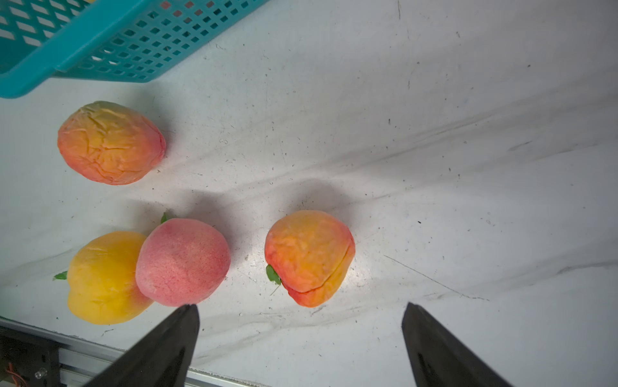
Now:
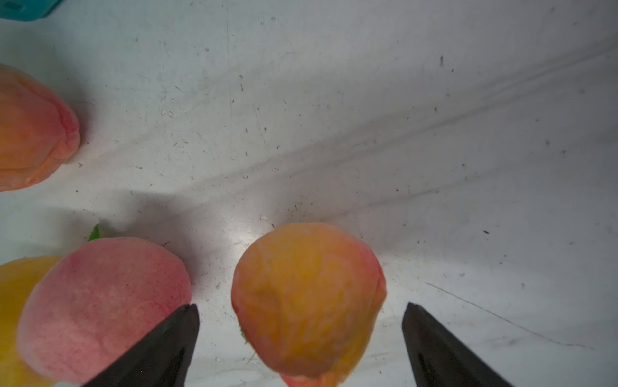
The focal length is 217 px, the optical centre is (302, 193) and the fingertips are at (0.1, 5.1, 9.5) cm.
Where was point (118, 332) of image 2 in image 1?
[196, 269]
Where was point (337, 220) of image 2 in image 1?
[328, 212]
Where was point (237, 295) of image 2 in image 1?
[271, 244]
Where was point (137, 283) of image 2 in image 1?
[205, 243]
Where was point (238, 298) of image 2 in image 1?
[272, 245]
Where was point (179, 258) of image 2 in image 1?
[223, 235]
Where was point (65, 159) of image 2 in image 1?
[153, 167]
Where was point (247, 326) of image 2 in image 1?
[275, 261]
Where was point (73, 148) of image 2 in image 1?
[160, 160]
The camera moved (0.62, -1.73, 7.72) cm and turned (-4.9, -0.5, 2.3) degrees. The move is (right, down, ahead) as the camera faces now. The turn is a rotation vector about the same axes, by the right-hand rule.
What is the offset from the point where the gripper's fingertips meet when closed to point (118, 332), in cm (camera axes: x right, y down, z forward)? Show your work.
Same point in image 1: (196, 269)
Lens distortion: small
Corrected for the turn = (196, 269) rotated by (4.9, 0.5, -2.3) degrees = (204, 252)
Shift in x = 204 - 118 = 86 px
Pixels from centre = 204 - 302 = -98 px
Depth = (focal length * move right - pixels from centre * move ahead) / shift = (217 * 0.62 - (-98) * 7.72) / 86 = (134.54 - (-756.56)) / 86 = 891.1 / 86 = 10.4 cm
Right of the camera ≈ -8.8 cm
Down from the camera ≈ 6.2 cm
From the fingertips = (right, down, depth) - fingertips = (-8.8, 6.2, 10.4) - (0.1, 5.1, 9.5) = (-8.9, 1.1, 0.9) cm
Would closing now pinch that exact spot? no
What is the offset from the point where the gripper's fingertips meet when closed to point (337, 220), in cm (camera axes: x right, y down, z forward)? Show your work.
Same point in image 1: (328, 212)
Lens distortion: small
Corrected for the turn = (328, 212) rotated by (4.9, 0.5, -2.3) degrees = (330, 192)
Shift in y = 192 - 220 = -28 px
Pixels from centre = 192 - 193 = -1 px
Depth = (focal length * move down - pixels from centre * move ahead) / shift = (217 * (-1.73) - (-1) * 7.72) / (-28) = (-375.41 - (-7.72)) / (-28) = -367.69 / (-28) = 13.1 cm
Right of the camera = (x - centre x) * depth / focal length = (337 - 302) * 13.1 / 217 = 2.1 cm
Down from the camera = (y - centre y) * depth / focal length = (220 - 193) * 13.1 / 217 = 1.6 cm
From the fingertips = (right, down, depth) - fingertips = (2.1, 1.6, 13.1) - (0.1, 5.1, 9.5) = (2.0, -3.5, 3.6) cm
Would closing now pinch that exact spot? no
